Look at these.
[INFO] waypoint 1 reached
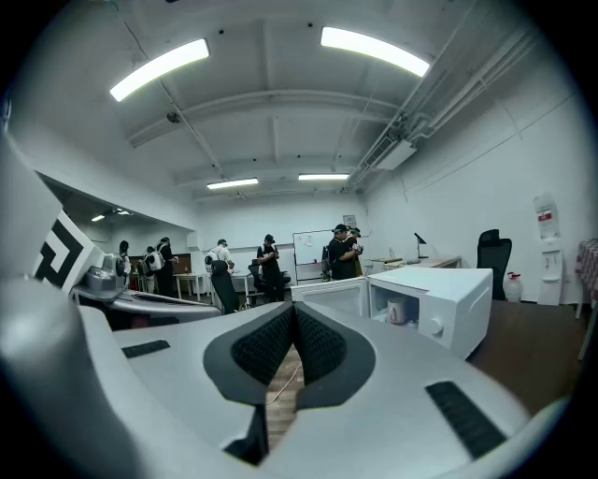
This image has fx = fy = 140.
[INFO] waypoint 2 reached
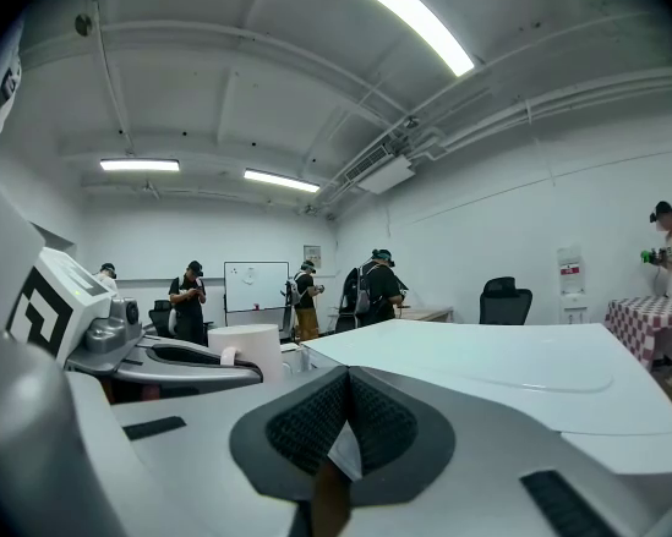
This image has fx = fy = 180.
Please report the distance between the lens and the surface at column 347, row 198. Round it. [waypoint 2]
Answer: 14 feet
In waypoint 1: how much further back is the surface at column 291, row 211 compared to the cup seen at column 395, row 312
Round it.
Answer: 13 feet
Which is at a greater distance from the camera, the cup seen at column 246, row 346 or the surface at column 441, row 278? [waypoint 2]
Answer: The surface at column 441, row 278
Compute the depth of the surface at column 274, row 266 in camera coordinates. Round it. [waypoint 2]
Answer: 12 feet
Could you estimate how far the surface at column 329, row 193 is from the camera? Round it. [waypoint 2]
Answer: 13 feet
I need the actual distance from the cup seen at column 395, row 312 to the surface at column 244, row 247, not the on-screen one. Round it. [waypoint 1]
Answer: 14 feet
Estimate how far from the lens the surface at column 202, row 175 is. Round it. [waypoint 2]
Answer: 9 feet
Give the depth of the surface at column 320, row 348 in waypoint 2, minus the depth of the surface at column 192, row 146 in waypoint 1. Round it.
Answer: -6 feet
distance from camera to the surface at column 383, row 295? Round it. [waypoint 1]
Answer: 2 feet
